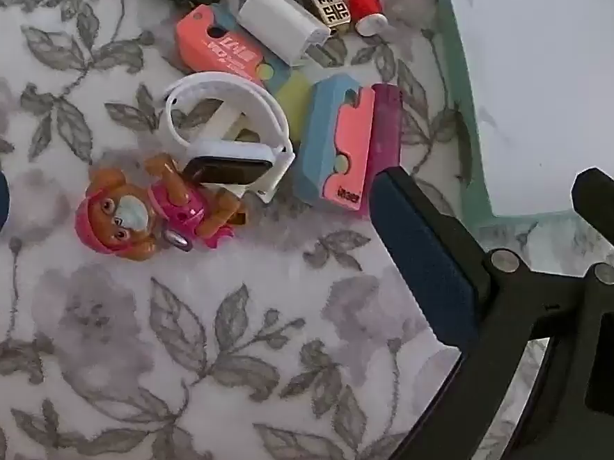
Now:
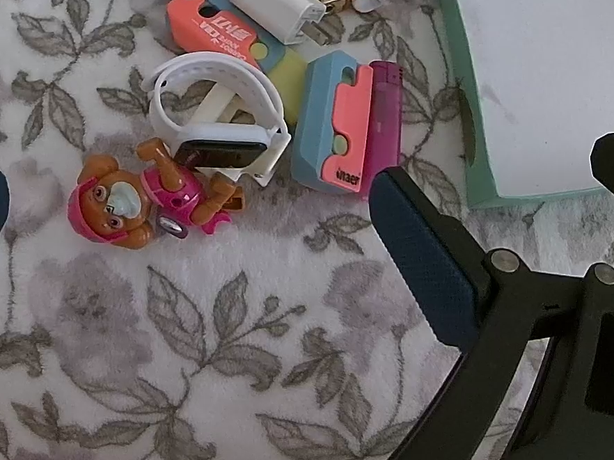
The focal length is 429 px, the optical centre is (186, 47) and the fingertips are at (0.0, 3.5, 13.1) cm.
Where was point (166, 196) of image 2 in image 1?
[172, 210]
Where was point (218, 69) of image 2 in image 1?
[226, 88]
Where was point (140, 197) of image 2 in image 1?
[148, 210]
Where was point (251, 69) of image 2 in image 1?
[258, 89]
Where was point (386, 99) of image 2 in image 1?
[386, 121]
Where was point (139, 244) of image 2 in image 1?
[144, 256]
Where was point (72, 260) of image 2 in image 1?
[77, 270]
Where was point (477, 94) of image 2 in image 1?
[475, 117]
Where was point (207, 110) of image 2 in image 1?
[213, 128]
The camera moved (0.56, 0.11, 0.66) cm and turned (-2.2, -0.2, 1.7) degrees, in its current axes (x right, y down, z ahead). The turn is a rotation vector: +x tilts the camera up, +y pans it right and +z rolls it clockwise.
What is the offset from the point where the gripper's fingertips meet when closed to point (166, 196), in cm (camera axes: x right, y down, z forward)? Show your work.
Match in image 1: (172, 210)
Lens distortion: too large to triangulate
Depth by eye ≈ 18.7 cm
Right of the camera ≈ -0.9 cm
Down from the camera ≈ 6.8 cm
From the fingertips = (right, down, depth) - fingertips = (-0.9, 6.8, 18.7) - (0.0, 3.5, 13.1) = (-0.9, 3.3, 5.6) cm
Would closing now pinch that exact spot? no
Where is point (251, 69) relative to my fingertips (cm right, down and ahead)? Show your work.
Match in image 1: (258, 89)
Lens distortion: small
With the camera's turn undone = (258, 89) rotated by (2.2, 0.2, -1.7) degrees = (260, 70)
Disparity in x = 260 - 251 = 9 px, too small to triangulate
Depth by eye ≈ 19.2 cm
Right of the camera = (x - centre x) × depth / focal length = (251 - 186) × 19.2 / 429 = 2.9 cm
Down from the camera = (y - centre y) × depth / focal length = (69 - 47) × 19.2 / 429 = 1.0 cm
From the fingertips = (right, down, depth) - fingertips = (2.9, 1.0, 19.2) - (0.0, 3.5, 13.1) = (2.9, -2.5, 6.1) cm
Would closing now pinch that exact spot? no
